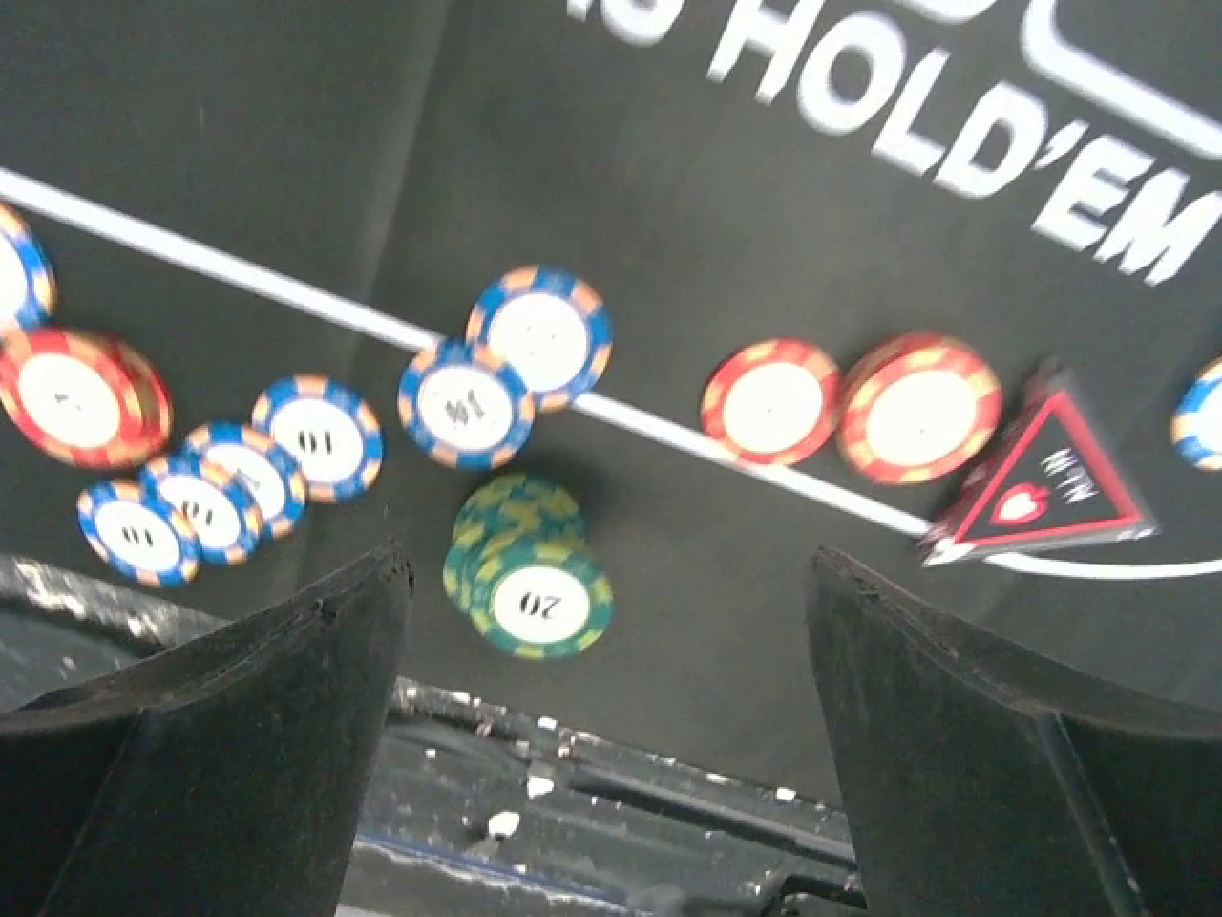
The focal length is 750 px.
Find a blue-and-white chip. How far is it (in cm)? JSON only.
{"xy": [541, 316], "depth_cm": 20.7}
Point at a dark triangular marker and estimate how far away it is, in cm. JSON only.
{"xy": [1051, 488], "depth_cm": 22.6}
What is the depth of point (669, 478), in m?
0.23
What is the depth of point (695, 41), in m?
0.18
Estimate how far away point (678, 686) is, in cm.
27.9
